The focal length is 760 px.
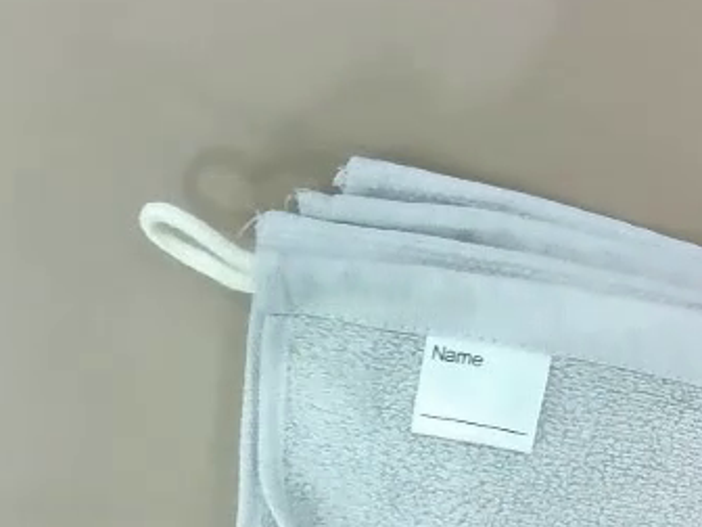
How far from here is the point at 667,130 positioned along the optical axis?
177mm

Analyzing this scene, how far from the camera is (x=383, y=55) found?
7.44 inches

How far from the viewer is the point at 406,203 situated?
19.1 centimetres

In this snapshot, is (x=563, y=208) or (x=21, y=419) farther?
(x=21, y=419)

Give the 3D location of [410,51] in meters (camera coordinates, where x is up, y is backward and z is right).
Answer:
(0.054, -0.187, 0.015)

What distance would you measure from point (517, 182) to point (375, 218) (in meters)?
0.037

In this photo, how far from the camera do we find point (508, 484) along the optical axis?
18.9 centimetres

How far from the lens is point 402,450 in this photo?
0.192 m

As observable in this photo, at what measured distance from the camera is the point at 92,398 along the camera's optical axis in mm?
233

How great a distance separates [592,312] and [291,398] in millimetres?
80

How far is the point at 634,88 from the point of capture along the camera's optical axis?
6.96 inches

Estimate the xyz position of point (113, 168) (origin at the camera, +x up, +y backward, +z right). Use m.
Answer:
(0.029, -0.212, -0.068)

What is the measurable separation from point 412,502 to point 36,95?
0.531 feet

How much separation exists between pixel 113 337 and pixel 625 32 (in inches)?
6.69

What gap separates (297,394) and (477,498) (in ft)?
0.181

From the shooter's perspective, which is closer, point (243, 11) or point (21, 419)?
point (243, 11)

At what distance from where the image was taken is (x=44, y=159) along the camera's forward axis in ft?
0.712

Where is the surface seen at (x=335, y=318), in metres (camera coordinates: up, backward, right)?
(-0.014, -0.188, -0.004)

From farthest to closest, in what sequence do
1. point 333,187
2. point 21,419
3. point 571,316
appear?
point 21,419
point 333,187
point 571,316

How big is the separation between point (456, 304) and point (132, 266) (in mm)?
98

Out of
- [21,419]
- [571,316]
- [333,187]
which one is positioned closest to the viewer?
[571,316]

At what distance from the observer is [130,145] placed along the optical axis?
21.0 centimetres
